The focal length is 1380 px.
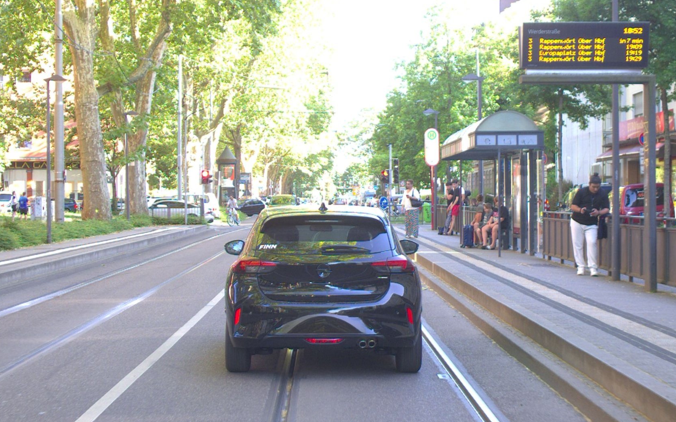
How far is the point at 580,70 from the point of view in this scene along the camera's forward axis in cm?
1783

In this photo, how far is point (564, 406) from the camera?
9885mm

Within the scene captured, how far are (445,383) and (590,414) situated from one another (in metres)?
2.16

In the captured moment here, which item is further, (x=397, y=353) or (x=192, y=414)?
(x=397, y=353)

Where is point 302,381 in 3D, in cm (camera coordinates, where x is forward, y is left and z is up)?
(1180, 30, -144)

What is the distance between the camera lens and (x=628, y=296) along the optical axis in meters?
16.8

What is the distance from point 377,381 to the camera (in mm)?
11491

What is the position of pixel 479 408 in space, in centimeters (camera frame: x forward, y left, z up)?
(1013, -103, -143)

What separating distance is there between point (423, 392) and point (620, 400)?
6.47 ft

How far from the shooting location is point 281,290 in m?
11.2

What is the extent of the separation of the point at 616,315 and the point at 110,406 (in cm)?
611

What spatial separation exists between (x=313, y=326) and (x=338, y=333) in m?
0.22

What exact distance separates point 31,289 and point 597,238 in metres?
9.09

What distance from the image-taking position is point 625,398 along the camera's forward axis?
9398mm

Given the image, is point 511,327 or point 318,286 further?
point 511,327

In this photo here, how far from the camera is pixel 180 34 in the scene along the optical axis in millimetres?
60116

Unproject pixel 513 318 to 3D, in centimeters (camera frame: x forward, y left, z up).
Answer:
(1523, -193, -118)

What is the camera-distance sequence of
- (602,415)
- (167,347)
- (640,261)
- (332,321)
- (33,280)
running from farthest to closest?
(33,280) → (640,261) → (167,347) → (332,321) → (602,415)

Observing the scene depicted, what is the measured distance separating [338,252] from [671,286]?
31.2 feet

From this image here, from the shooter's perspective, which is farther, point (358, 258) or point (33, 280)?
point (33, 280)

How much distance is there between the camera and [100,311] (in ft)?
60.3

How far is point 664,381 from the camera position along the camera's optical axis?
9.00 meters

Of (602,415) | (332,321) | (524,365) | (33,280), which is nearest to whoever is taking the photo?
(602,415)
